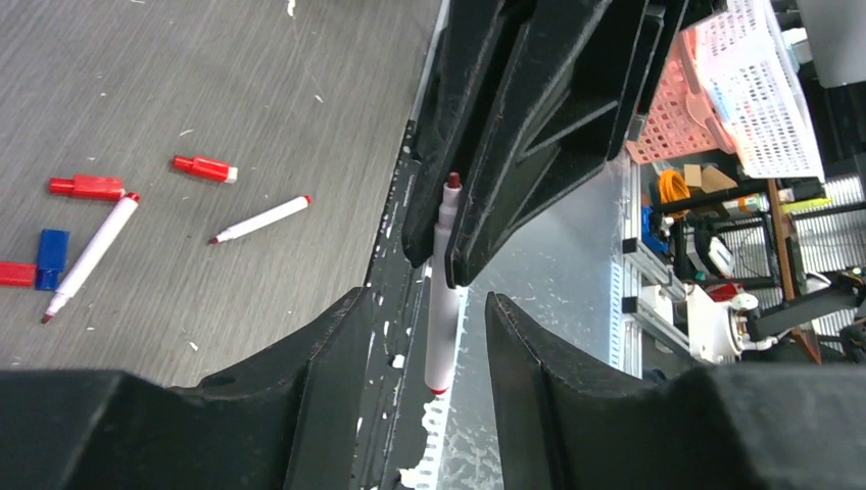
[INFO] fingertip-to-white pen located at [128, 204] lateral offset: left by 7.3 inches
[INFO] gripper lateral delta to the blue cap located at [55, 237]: left by 8.1 inches
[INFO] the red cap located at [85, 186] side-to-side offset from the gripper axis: left by 7.9 inches
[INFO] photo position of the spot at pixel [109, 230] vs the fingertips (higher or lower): higher
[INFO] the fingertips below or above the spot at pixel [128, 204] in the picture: below
